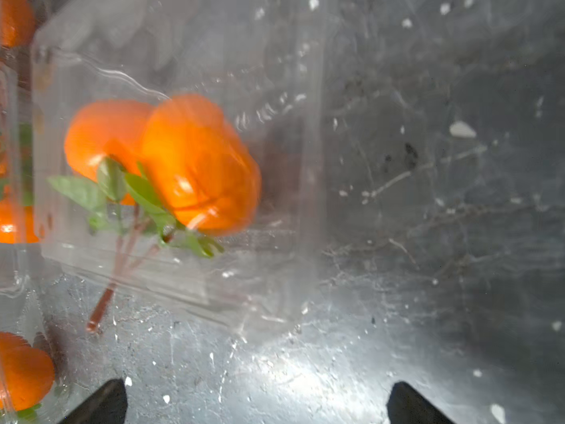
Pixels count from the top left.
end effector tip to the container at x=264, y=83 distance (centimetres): 15
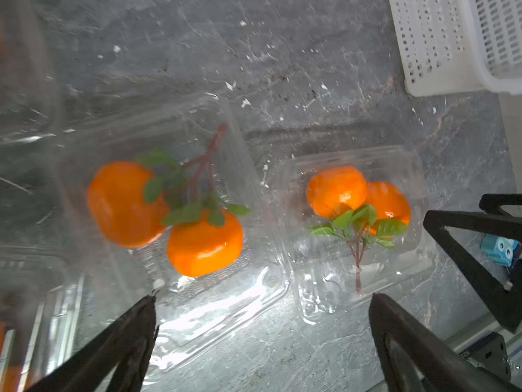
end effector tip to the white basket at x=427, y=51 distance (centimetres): 35
